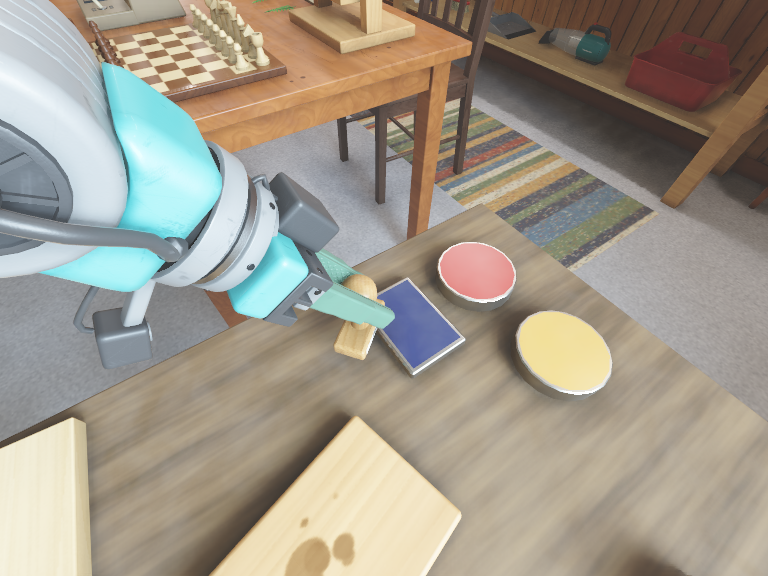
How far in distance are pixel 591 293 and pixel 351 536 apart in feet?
1.140

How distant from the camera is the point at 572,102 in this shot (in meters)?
2.206

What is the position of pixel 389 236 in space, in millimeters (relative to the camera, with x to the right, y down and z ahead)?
(23, -219, 1472)

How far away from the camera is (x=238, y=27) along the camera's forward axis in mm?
712

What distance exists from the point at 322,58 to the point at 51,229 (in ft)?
2.609

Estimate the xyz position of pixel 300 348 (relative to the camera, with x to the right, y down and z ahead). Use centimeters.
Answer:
(-8.6, 6.2, 35.5)

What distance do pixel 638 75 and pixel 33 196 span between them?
2.132 meters

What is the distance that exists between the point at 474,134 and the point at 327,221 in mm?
2035

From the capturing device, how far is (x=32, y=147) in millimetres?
86

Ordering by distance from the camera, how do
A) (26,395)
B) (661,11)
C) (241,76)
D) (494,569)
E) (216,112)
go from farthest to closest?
(661,11) → (26,395) → (241,76) → (216,112) → (494,569)

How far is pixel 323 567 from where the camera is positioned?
23.2cm

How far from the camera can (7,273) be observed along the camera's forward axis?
10.6 centimetres

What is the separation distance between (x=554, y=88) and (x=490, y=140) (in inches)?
33.09

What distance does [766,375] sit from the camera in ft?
3.609

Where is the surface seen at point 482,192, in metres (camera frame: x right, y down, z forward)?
(0.469, -0.455, 1.652)

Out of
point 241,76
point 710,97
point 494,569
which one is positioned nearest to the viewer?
point 494,569

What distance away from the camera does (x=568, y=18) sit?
2073 mm

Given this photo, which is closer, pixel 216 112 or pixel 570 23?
pixel 216 112

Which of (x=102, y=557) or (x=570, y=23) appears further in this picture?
(x=570, y=23)

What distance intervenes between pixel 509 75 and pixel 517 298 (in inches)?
104.47

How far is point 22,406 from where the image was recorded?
103.4 cm

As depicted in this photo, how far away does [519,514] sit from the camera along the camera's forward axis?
0.269 metres

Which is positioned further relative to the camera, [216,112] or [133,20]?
[133,20]
